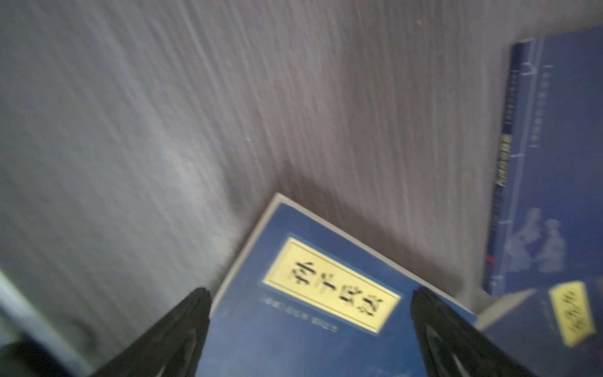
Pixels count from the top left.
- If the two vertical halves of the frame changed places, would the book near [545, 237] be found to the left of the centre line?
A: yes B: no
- A: yes
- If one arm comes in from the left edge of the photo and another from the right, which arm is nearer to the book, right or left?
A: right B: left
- A: right
